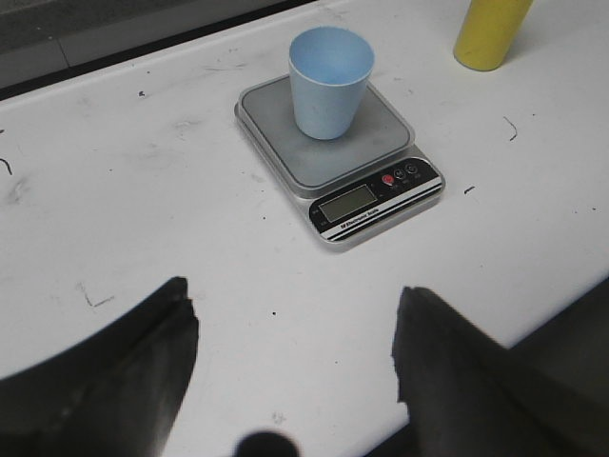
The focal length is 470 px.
**Question:** Is the cup narrow enough to grasp if the fingers open to 0.2 metres?
**Answer:** yes

**Question:** with the cup as reference, is the scale @ <358, 183> up or down in the image
**Answer:** down

